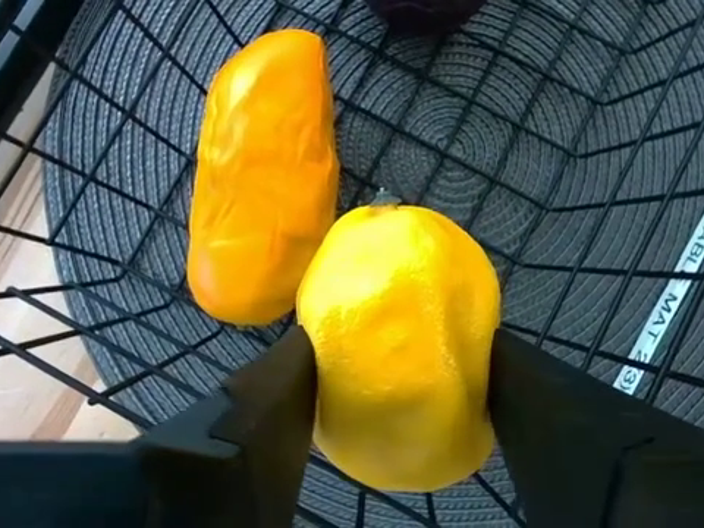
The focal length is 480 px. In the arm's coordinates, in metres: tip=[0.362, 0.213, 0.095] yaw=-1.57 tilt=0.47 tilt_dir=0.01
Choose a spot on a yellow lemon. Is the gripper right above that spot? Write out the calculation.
Yellow lemon: at (399, 367)
Spot straight below the gripper: (409, 351)
Offset right in the picture ~ -0.003 m
Offset up in the picture ~ -0.002 m
Picture right, in the arm's axes = (cos(yaw), sin(yaw)) = (cos(-1.57), sin(-1.57)) = (0.001, -1.000)
Picture up, in the arm's axes = (-sin(yaw), cos(yaw)) = (1.000, 0.001)
Move = offset right * picture right + offset up * picture up = -0.003 * (0.001, -1.000) + (-0.002) * (1.000, 0.001) = (-0.002, 0.003) m
New position = tip + move = (0.362, 0.213) + (-0.002, 0.003) = (0.360, 0.216) m
Length of the move = sqrt((-0.002)**2 + 0.003**2) = 0.004 m
Lined up (within 0.02 m)? 0.004 < 0.02, so yes
